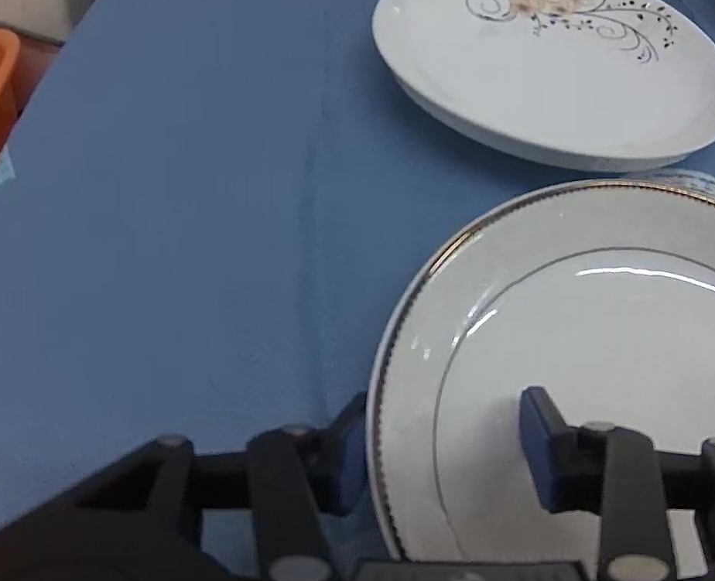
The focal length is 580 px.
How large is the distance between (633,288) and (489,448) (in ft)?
0.245

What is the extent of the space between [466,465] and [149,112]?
0.706 ft

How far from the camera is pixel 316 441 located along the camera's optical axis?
0.364ft

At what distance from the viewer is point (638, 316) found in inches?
6.72

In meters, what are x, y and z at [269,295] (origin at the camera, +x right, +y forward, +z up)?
(-0.030, 0.197, -0.002)

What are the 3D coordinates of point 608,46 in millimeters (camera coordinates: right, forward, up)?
(133, 274, 134)

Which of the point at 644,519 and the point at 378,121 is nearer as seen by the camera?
the point at 644,519

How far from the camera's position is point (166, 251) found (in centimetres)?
20.9

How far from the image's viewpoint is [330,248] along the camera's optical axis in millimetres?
207

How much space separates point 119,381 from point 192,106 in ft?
0.458

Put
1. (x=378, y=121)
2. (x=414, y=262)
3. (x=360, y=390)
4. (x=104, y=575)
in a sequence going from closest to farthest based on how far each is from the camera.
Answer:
(x=104, y=575)
(x=360, y=390)
(x=414, y=262)
(x=378, y=121)

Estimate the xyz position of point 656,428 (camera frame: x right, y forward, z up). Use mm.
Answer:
(87, 152, -42)

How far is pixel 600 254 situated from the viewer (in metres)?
0.180

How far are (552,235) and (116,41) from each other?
0.277 metres

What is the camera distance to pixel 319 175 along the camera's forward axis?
0.752 feet

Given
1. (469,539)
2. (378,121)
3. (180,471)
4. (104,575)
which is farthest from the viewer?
(378,121)

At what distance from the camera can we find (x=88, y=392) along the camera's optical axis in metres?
0.176

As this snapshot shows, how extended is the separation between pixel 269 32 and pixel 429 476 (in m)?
0.252

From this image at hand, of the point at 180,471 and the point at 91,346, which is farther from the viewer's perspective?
the point at 91,346

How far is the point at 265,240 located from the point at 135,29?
0.649 ft

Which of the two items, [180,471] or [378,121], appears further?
[378,121]

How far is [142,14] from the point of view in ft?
1.045

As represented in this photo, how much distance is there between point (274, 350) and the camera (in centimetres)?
18.5
